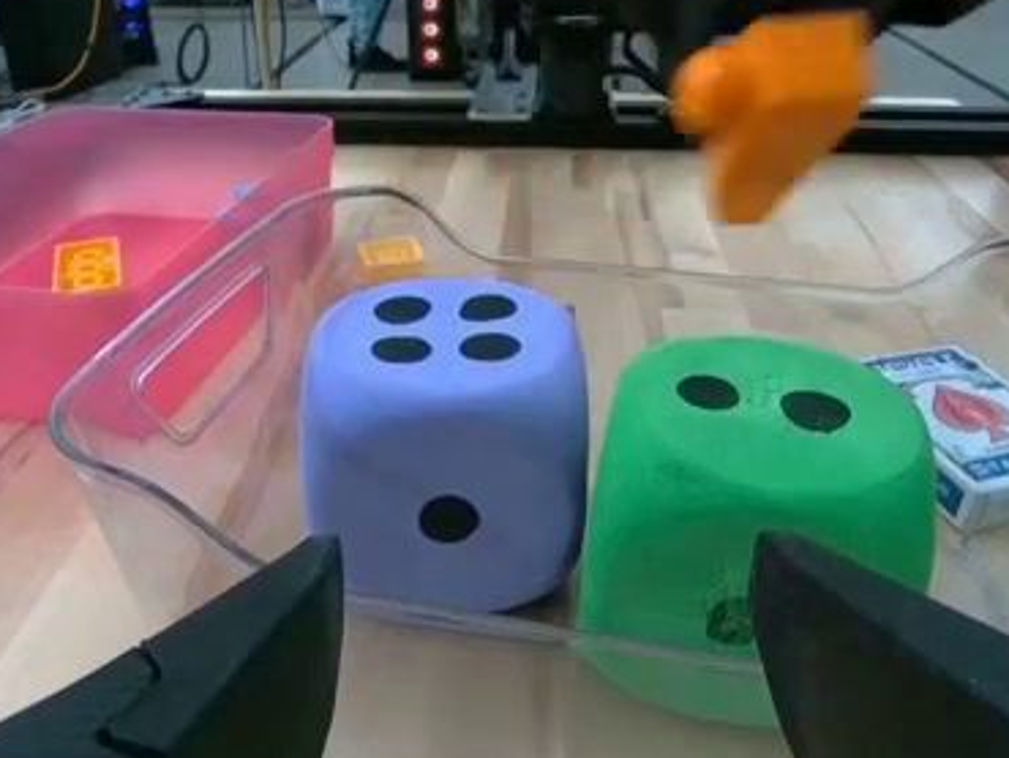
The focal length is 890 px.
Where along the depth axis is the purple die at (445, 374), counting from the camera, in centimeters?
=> 23.7
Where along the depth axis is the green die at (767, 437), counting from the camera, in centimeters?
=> 21.2
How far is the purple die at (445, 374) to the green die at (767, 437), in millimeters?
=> 84
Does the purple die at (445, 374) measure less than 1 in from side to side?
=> no
